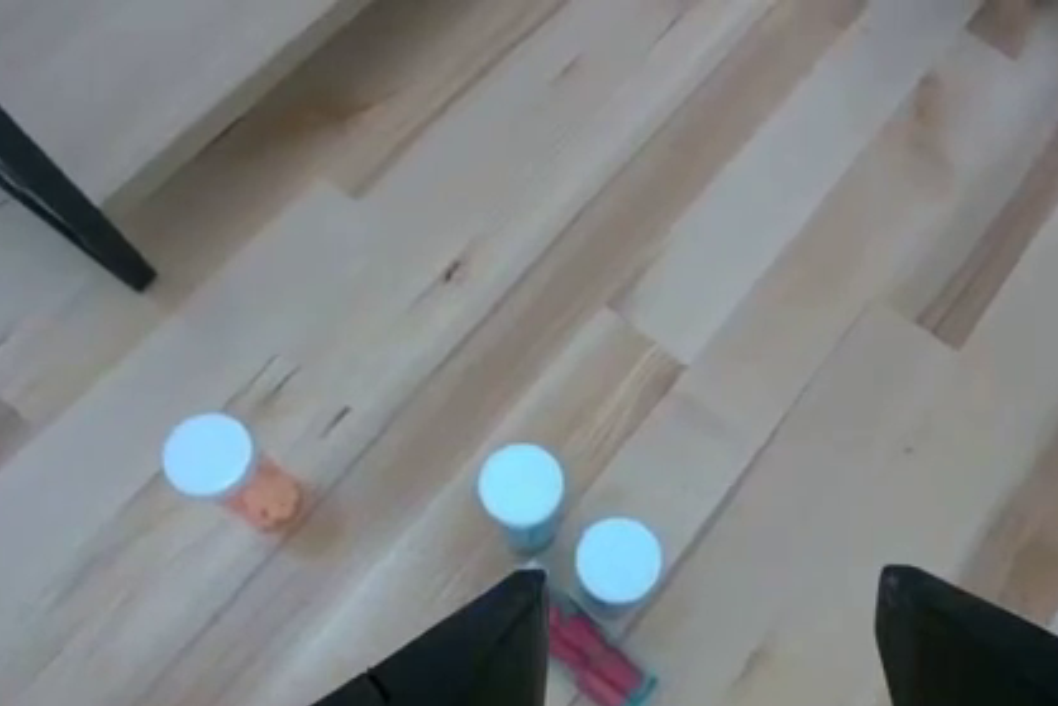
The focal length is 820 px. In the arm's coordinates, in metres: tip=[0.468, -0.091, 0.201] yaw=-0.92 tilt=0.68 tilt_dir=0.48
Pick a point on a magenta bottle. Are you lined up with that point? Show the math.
Magenta bottle: pixel (596, 664)
Spot straight below the gripper: (596, 689)
Error right in the image: about -0.001 m
Error up in the image: about 0.008 m
Image right, in the arm's axes = (cos(yaw), sin(yaw)) = (cos(-0.92), sin(-0.92)) = (0.606, -0.796)
Image up, in the arm's axes = (-sin(yaw), cos(yaw)) = (0.796, 0.606)
Move = error right * image right + error up * image up = -0.001 * (0.606, -0.796) + 0.008 * (0.796, 0.606) = (0.006, 0.006) m
Target = tip + move = (0.468, -0.091) + (0.006, 0.006) = (0.474, -0.085) m
Distance to move = sqrt(0.006^2 + 0.006^2) = 0.008 m
Lined up (within 0.02 m)? 0.008 < 0.02, so yes
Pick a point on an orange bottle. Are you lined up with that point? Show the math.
Orange bottle: pixel (208, 466)
Spot straight below the gripper: (596, 689)
Error right in the image: about -0.124 m
Error up in the image: about 0.062 m
Image right, in the arm's axes = (cos(yaw), sin(yaw)) = (cos(-0.92), sin(-0.92)) = (0.606, -0.796)
Image up, in the arm's axes = (-sin(yaw), cos(yaw)) = (0.796, 0.606)
Move = error right * image right + error up * image up = -0.124 * (0.606, -0.796) + 0.062 * (0.796, 0.606) = (-0.026, 0.136) m
Target = tip + move = (0.468, -0.091) + (-0.026, 0.136) = (0.442, 0.045) m
Distance to move = sqrt((-0.026)^2 + 0.136^2) = 0.138 m
Lined up (within 0.02 m)? 0.138 >= 0.02, so no
